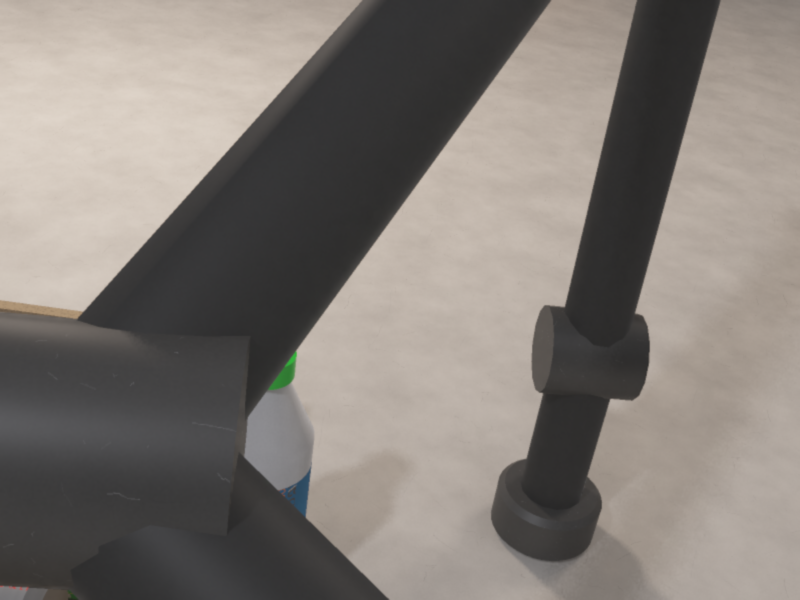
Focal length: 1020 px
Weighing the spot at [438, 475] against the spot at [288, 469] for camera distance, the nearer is the spot at [288, 469].
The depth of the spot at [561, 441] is 24.8 inches.
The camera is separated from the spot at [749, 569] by 27.0 inches.
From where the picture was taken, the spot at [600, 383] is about 23.6 inches away.
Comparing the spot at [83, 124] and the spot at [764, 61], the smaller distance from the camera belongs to the spot at [83, 124].
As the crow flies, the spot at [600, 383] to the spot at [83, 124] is 30.3 inches.
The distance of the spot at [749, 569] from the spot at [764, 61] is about 49.6 inches.
